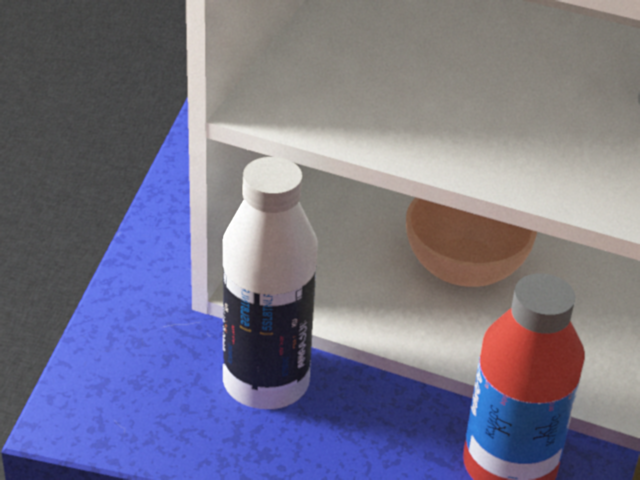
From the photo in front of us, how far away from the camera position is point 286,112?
0.770 m

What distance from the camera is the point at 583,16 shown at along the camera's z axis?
0.861 meters

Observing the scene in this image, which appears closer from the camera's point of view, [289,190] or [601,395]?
[289,190]

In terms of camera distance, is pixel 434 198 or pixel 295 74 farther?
pixel 295 74

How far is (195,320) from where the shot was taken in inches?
33.41

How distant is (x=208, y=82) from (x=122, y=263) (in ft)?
0.597

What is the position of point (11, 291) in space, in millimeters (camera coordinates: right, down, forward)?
(-434, 72, 1968)

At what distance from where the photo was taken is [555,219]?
71.0 centimetres

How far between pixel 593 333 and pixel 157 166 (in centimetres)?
32.0

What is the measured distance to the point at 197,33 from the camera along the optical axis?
724 mm

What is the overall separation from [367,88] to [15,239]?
1350 mm

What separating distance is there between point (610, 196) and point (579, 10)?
0.180 m

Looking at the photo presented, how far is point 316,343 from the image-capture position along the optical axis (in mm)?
833

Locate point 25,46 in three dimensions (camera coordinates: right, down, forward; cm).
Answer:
(-51.4, -33.7, 243.8)

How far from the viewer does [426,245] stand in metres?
0.883

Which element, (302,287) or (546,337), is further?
(302,287)

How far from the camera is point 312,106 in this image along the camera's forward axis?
775 millimetres
